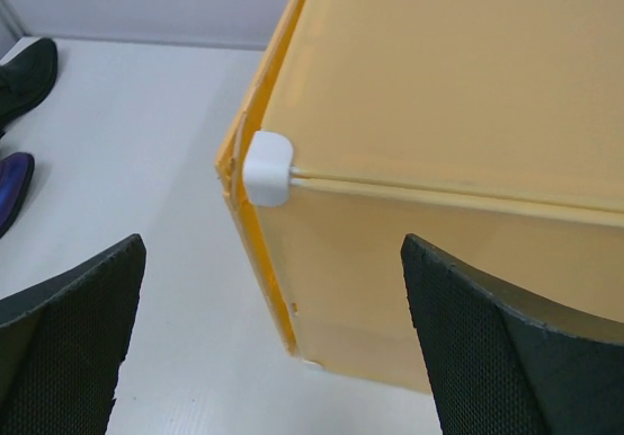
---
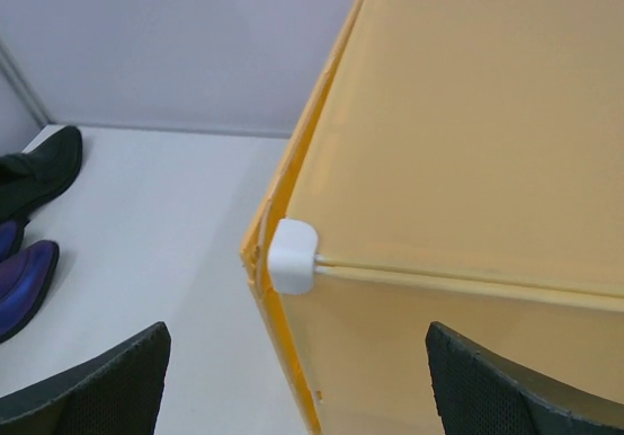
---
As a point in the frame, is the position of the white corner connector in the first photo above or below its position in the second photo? above
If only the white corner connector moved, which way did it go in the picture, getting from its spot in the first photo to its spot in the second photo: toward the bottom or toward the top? toward the bottom
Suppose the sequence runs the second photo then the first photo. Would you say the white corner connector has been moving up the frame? yes
